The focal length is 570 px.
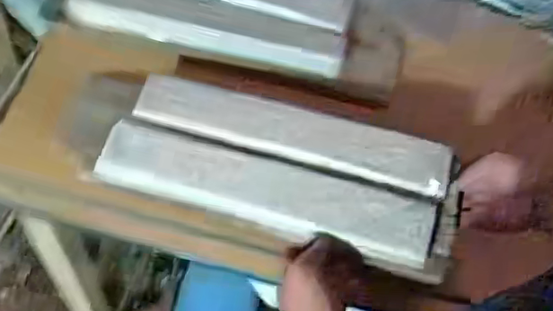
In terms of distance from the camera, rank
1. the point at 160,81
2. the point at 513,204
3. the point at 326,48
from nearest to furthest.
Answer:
the point at 513,204
the point at 160,81
the point at 326,48

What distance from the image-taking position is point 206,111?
2.203 ft

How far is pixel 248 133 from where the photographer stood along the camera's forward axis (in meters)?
0.658

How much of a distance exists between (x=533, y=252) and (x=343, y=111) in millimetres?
326

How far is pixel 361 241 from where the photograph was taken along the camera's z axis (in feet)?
1.958

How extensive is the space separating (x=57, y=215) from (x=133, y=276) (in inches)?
25.60

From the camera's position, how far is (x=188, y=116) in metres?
0.673

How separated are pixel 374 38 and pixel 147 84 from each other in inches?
12.98

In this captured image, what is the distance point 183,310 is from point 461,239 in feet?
2.773

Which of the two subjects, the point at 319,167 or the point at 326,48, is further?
the point at 326,48

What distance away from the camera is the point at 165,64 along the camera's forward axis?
79.8 cm

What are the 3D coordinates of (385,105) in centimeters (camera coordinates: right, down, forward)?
(15.9, -7.3, 83.0)

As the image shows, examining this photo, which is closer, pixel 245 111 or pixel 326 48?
pixel 245 111

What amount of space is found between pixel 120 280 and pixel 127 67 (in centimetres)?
64.0

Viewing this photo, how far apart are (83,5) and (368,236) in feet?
1.604

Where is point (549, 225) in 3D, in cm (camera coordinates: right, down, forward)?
(30.1, 7.7, 62.6)

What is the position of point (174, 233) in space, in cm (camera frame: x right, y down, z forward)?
(-12.1, 9.2, 67.7)

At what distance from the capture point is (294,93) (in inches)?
31.86

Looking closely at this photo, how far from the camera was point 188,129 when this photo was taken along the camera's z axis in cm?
66.6

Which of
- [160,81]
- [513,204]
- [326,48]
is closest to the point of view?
[513,204]

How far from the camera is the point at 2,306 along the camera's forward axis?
152.3 cm

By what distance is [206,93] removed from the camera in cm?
68.7

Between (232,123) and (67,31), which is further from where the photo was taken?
(67,31)
